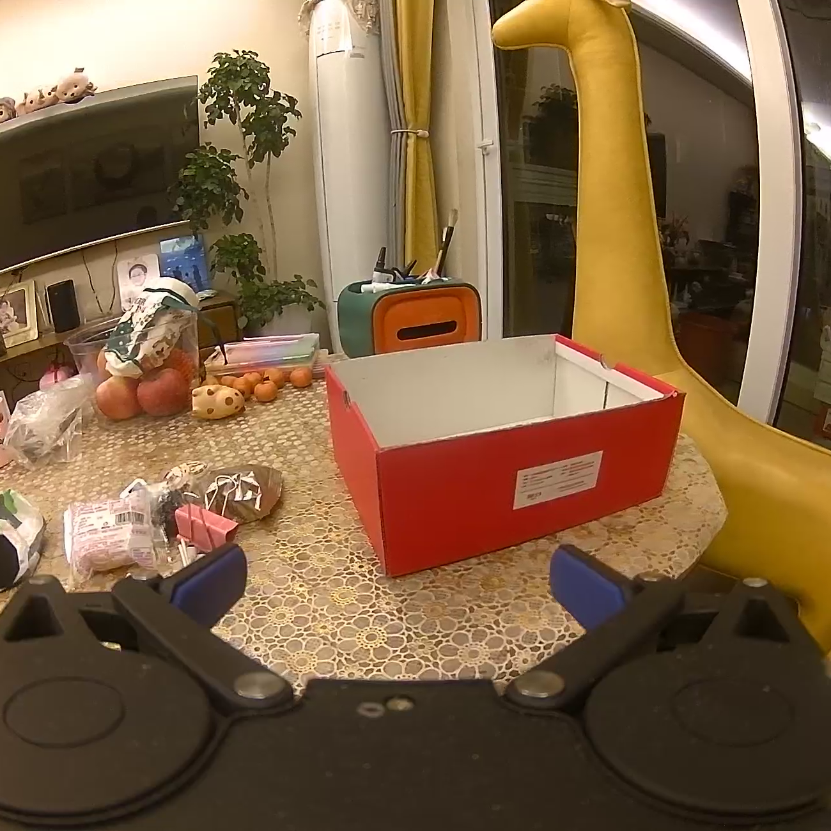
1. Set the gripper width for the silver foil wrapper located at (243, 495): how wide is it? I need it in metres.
About 0.050 metres
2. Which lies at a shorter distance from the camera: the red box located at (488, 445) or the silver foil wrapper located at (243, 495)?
The red box
